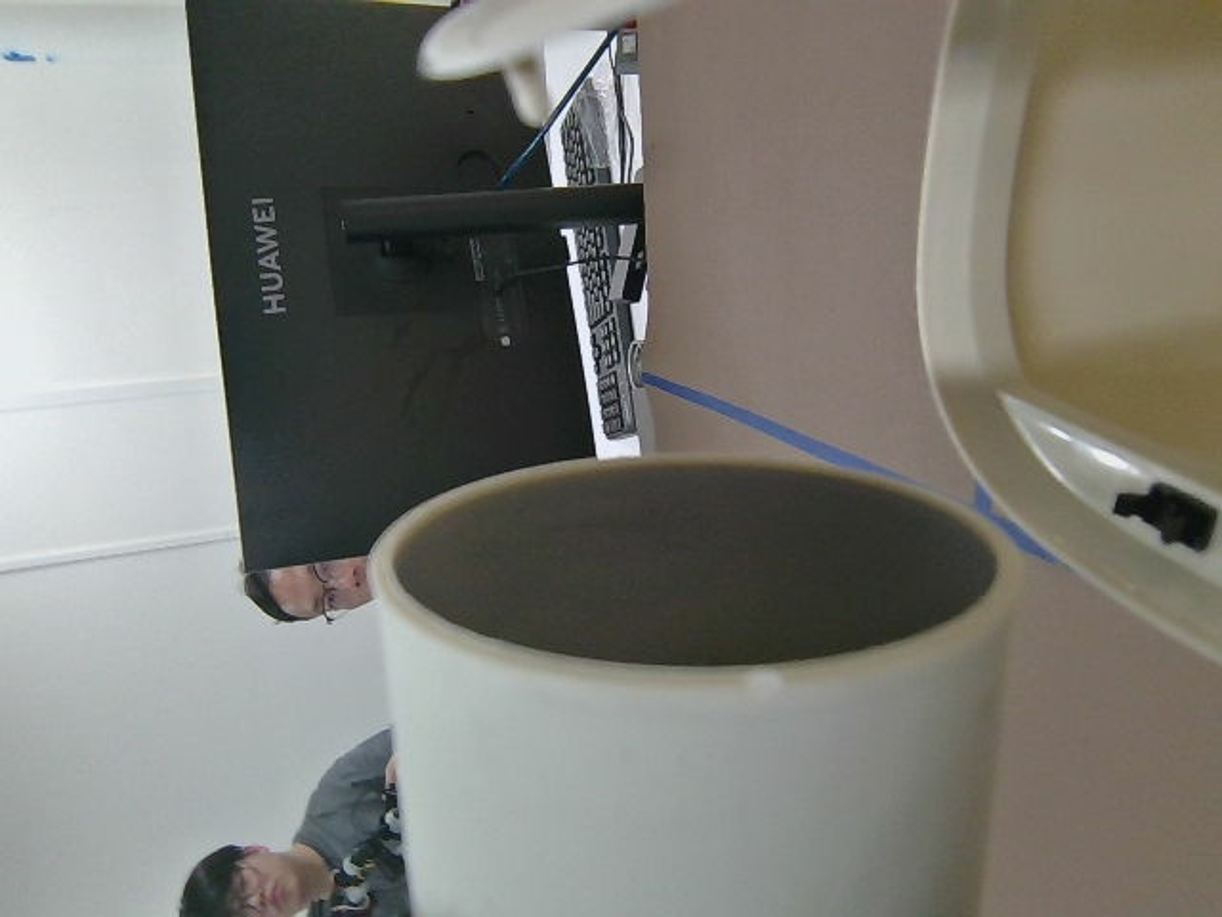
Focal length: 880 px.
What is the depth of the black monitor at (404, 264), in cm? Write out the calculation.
Actual size ≈ 31.4 cm
Opposite edges: (215, 285), (564, 247)
Size in the image = sqrt((564 - 215)^2 + (285 - 247)^2) = 351 px
Depth = focal length * actual size / size in the image = 880 * 31.4 / 351 = 78.7 cm
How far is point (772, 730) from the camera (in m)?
0.09
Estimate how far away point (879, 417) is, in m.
0.44
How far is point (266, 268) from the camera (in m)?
0.76
